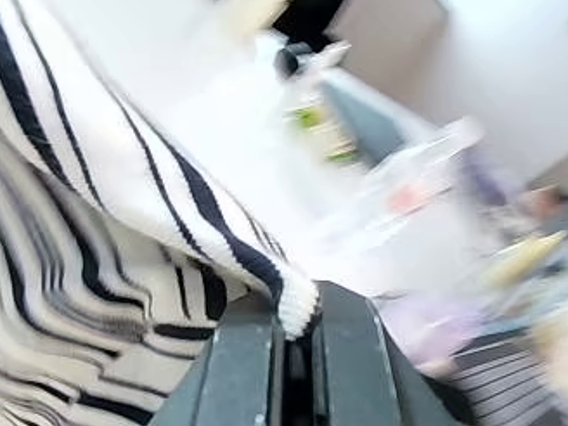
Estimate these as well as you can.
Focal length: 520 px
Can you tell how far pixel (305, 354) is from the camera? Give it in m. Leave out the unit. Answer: 0.078
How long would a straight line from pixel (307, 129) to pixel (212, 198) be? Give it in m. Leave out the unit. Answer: 0.783
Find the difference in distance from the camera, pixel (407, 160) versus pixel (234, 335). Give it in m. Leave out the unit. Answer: 0.548
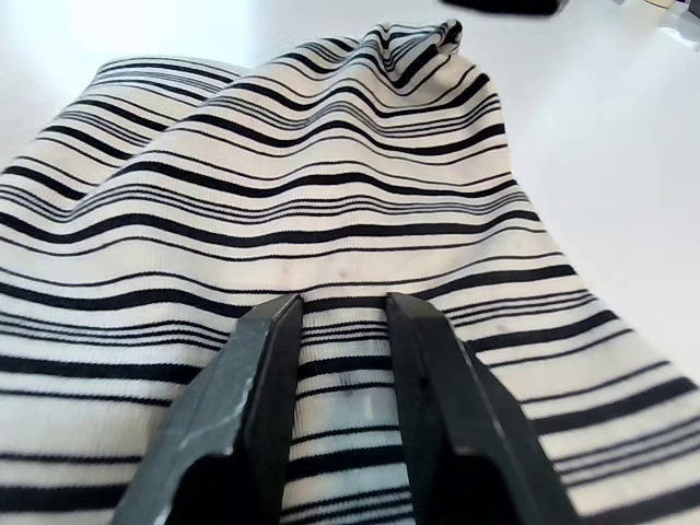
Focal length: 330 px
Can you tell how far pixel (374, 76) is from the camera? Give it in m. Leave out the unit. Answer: 0.162
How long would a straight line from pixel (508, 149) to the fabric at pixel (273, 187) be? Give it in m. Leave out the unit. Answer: 0.106
